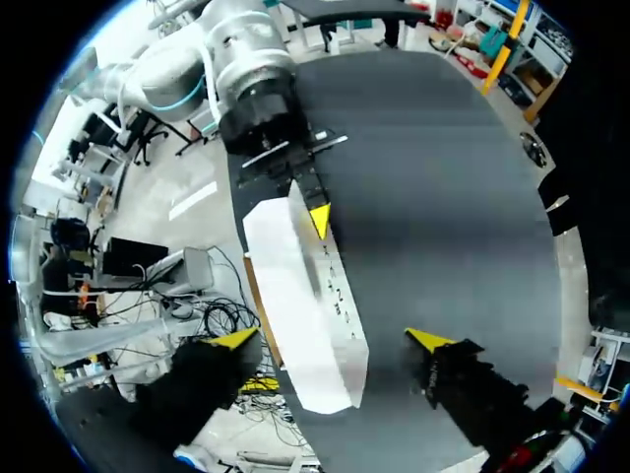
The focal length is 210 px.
- the spot at pixel x=413, y=319 camera range: 31.0 cm
- the spot at pixel x=430, y=134 camera range: 34.0 cm
- the spot at pixel x=404, y=239 camera range: 32.6 cm
- the spot at pixel x=368, y=244 camera range: 33.3 cm
- the spot at pixel x=277, y=397 camera range: 104.8 cm
- the spot at pixel x=265, y=243 camera range: 16.0 cm
- the spot at pixel x=413, y=319 ↔ the spot at pixel x=277, y=397 distance: 119.4 cm
